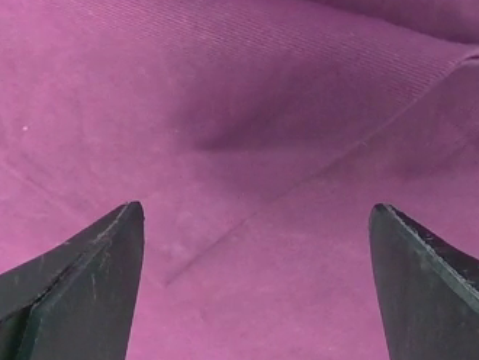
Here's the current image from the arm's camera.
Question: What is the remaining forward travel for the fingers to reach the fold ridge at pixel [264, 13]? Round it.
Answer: Approximately 4 centimeters.

